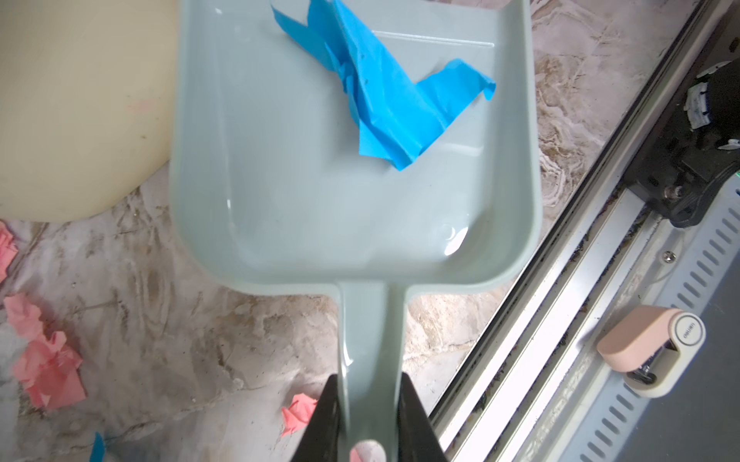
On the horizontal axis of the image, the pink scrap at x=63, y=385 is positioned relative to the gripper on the left.
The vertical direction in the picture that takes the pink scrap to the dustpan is up.
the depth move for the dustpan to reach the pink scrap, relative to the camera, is farther
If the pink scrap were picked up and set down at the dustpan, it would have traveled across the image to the right.
